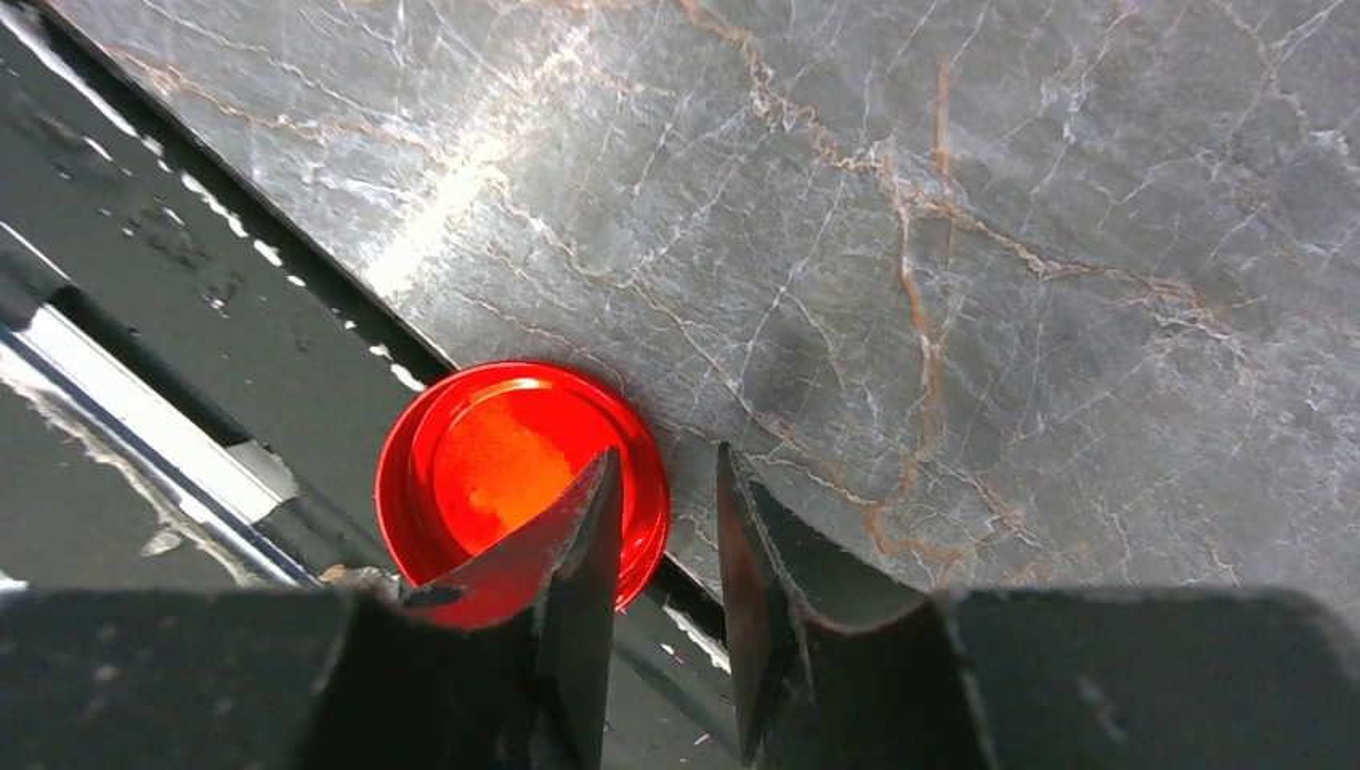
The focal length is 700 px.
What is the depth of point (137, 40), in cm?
14.6
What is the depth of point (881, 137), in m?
0.142
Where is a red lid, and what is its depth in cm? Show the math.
Position in the image: (493, 440)
Edge pixels: (378, 461), (668, 496)
Span in pixels = √((668 - 378)² + (496 - 461)²) = 292 px
Physical span ≈ 6.5 cm
Distance = focal length × physical span / span in pixels = 700 × 6.5 / 292 = 15.6 cm
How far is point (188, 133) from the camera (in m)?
0.150
